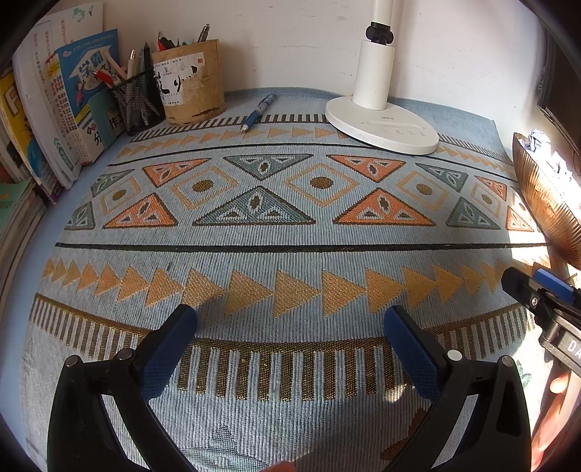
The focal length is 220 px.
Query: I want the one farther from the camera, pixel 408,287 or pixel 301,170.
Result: Pixel 301,170
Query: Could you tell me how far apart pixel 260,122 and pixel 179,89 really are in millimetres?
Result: 124 millimeters
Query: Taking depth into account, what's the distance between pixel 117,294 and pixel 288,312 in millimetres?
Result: 117 millimeters
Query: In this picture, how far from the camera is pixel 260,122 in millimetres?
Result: 252 millimeters
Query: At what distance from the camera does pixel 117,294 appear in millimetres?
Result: 117 millimeters
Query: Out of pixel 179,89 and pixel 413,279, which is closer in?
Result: Pixel 413,279
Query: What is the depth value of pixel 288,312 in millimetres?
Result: 115 millimeters
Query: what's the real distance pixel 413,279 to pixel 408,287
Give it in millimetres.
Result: 7 millimeters
